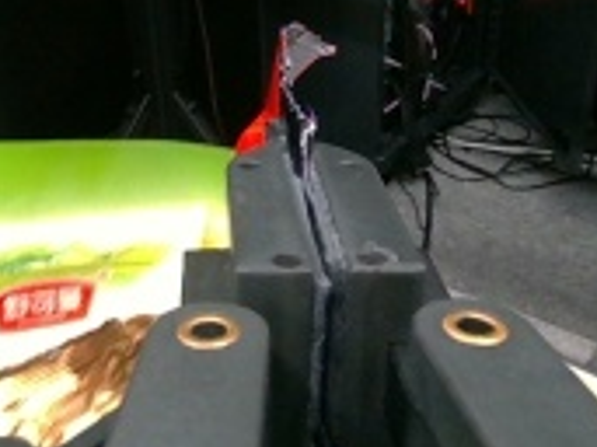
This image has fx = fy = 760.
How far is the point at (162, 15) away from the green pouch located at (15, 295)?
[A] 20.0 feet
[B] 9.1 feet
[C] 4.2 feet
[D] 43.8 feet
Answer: [C] 4.2 feet
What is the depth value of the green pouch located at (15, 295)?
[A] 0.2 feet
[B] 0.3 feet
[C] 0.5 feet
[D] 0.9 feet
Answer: [D] 0.9 feet
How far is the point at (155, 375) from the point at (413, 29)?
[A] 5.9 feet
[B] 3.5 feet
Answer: [A] 5.9 feet
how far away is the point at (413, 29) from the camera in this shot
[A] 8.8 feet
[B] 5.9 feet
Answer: [B] 5.9 feet
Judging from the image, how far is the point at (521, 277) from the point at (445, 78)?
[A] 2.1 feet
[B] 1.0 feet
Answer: [A] 2.1 feet
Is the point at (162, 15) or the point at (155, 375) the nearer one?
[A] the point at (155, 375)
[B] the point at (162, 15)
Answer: [A] the point at (155, 375)
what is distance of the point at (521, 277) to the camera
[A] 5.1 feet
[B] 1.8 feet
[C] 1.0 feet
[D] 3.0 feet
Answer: [A] 5.1 feet
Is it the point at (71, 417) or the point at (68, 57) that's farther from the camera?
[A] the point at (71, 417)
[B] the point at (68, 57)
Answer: [B] the point at (68, 57)
